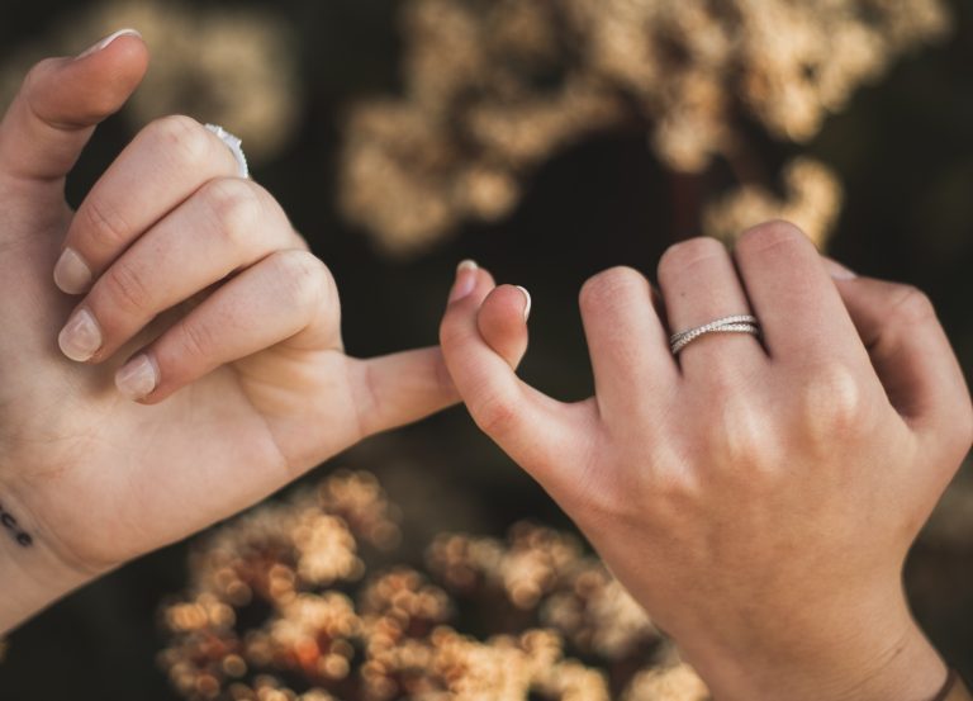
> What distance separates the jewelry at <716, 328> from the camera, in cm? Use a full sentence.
Measured from the camera, the jewelry at <716, 328> is 31.3 centimeters away.
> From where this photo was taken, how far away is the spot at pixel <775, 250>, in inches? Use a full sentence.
Relative to the camera, the spot at pixel <775, 250> sits at a depth of 12.6 inches.
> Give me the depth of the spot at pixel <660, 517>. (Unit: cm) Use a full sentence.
Relative to the camera, the spot at pixel <660, 517> sits at a depth of 30.9 centimeters.
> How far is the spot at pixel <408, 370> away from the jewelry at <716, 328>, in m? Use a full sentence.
Measured in 3D, the distance from the spot at pixel <408, 370> to the jewelry at <716, 328> is 0.069 meters.
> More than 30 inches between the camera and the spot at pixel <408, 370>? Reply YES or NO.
NO
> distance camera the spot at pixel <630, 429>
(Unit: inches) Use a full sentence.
In this image, the depth of the spot at pixel <630, 429> is roughly 12.2 inches.
